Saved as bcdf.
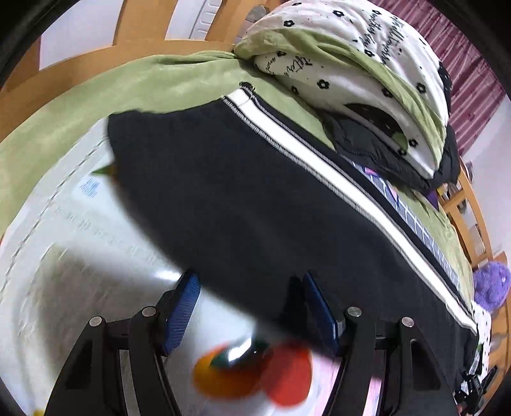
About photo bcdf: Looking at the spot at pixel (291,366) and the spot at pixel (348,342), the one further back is the spot at pixel (291,366).
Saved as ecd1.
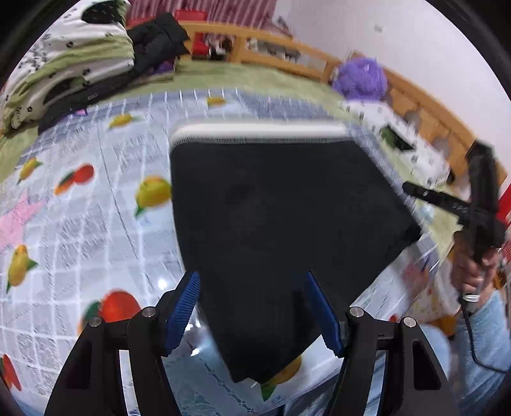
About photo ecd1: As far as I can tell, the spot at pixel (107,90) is 0.375 meters from the camera.
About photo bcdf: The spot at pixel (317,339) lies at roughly 0.118 meters from the camera.
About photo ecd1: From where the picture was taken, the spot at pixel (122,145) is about 0.274 meters away.
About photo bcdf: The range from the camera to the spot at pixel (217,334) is 0.098 meters.
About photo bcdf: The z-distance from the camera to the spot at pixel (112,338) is 0.057 meters.
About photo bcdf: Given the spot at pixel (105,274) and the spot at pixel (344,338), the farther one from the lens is the spot at pixel (105,274).
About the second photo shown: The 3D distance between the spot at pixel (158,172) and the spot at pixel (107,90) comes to 0.466 meters.
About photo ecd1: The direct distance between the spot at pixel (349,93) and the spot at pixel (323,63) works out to 0.296 meters.
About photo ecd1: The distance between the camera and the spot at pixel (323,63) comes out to 0.947 meters.
